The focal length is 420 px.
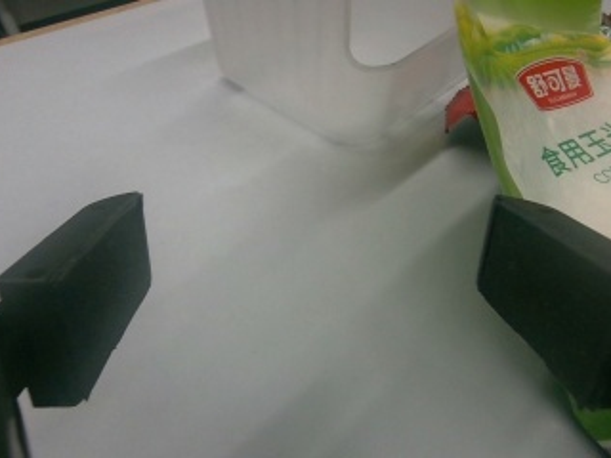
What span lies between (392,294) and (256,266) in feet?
0.189

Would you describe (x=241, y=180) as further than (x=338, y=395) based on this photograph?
Yes

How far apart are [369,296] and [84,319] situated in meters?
0.119

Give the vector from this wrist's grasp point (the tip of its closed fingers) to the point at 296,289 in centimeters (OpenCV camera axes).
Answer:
(-0.3, 2.9, 6.3)

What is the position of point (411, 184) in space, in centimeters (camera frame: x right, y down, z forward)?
(5.5, -2.3, 21.9)

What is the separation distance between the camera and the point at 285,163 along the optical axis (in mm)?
226

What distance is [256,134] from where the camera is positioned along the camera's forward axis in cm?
24.3

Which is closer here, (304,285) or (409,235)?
(304,285)

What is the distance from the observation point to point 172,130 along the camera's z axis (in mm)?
242

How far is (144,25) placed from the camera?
34.3 centimetres

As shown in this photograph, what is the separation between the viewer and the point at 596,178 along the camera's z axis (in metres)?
0.137

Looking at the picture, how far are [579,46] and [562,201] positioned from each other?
0.244ft

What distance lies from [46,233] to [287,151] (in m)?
0.127

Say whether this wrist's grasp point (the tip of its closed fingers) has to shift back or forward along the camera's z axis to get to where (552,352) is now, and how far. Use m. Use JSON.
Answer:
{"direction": "back", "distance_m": 0.026}

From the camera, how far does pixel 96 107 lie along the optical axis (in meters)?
0.256

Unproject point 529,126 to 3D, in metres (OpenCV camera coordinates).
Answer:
(0.077, -0.035, 0.145)

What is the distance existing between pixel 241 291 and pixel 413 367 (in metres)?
0.072

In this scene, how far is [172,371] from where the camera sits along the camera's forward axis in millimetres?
144

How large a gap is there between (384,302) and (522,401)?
57mm

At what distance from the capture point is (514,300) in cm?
9.1

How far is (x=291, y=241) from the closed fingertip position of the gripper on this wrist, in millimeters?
81

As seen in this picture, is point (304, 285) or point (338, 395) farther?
point (304, 285)

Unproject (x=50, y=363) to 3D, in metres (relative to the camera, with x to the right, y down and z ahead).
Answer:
(-0.042, 0.022, 0.065)

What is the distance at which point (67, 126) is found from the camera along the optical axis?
0.791 ft

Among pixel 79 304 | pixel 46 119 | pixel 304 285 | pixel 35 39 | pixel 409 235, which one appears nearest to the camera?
pixel 79 304

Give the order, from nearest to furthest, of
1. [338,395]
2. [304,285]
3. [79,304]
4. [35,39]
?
[79,304]
[338,395]
[304,285]
[35,39]

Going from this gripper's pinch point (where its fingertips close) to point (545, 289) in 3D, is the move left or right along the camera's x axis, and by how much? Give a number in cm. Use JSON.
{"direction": "right", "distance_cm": 4.7}
